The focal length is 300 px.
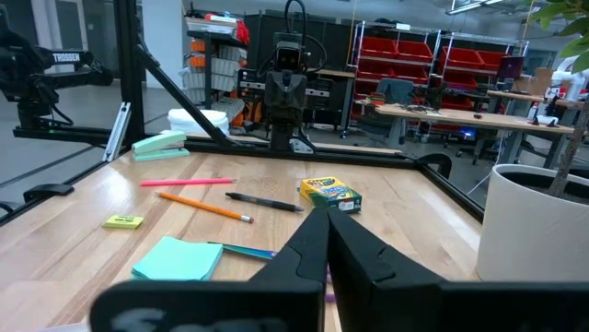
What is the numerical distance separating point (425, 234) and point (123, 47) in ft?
2.336

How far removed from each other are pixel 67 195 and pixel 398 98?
3389 mm

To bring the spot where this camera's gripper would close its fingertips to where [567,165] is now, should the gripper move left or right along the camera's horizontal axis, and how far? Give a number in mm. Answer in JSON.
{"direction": "right", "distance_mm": 288}

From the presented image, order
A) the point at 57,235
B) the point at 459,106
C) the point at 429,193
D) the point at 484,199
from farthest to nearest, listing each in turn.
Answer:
the point at 459,106 > the point at 484,199 > the point at 429,193 > the point at 57,235

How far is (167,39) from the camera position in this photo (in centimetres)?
528.9

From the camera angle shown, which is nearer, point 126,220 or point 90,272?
point 90,272

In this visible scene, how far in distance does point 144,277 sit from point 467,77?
17.636 ft

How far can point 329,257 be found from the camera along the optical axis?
0.089m

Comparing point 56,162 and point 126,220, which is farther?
point 56,162

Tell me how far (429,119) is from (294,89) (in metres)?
2.184

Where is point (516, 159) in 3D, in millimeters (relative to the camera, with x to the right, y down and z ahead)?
(2300, -98, 3071)

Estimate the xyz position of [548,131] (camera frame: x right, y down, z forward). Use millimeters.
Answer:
(2065, -302, 2404)

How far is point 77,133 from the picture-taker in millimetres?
731

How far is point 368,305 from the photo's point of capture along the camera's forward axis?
6.2cm

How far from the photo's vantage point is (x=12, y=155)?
266.3 cm

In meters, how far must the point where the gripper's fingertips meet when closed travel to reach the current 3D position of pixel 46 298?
0.326

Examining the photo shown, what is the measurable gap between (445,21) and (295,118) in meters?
5.067

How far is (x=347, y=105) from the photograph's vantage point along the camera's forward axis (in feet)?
14.874

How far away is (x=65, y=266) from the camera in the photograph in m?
0.327

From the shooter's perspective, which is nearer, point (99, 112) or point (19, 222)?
point (19, 222)

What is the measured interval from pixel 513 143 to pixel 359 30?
2611 mm

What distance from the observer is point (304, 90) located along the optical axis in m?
0.560

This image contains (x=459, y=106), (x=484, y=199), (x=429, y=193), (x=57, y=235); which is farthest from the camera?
(x=459, y=106)

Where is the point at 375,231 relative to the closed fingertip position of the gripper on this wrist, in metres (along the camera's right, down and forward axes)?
(0.113, 0.080, 0.356)

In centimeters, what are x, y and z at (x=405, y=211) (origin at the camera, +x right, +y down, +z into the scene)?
(20.0, 7.9, 54.2)

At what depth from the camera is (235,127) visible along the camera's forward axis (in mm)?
3402

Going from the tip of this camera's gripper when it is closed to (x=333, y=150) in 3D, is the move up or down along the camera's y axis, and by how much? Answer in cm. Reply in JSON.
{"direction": "up", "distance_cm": 6.6}
